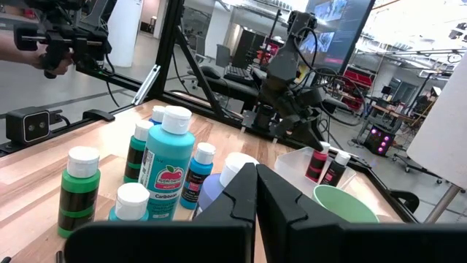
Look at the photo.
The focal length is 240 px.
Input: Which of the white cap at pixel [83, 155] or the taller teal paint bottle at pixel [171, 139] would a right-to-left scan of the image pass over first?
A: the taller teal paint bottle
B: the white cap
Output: A: the taller teal paint bottle
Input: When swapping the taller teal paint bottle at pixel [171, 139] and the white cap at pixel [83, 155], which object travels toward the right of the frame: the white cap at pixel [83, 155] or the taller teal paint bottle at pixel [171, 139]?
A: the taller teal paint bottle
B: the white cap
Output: B: the white cap
